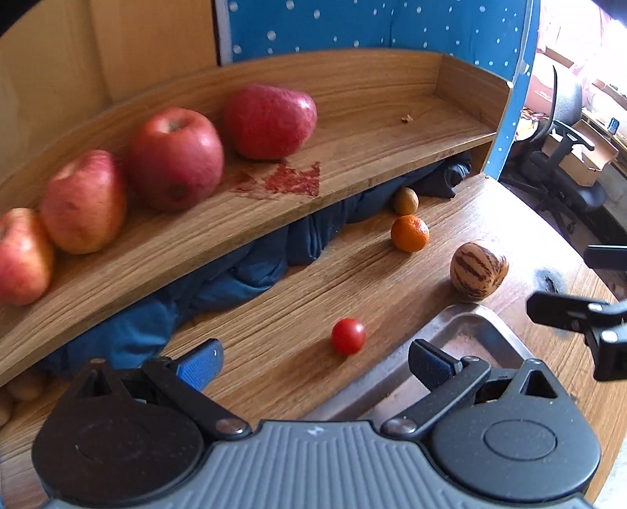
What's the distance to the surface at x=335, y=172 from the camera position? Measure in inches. 8 in
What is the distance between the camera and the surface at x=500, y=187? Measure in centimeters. 32 cm
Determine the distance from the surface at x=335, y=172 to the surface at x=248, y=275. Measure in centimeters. 10 cm
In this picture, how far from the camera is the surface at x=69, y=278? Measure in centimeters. 14 cm
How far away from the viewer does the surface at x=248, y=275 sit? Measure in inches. 8 in
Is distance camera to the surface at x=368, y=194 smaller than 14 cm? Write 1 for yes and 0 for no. 0
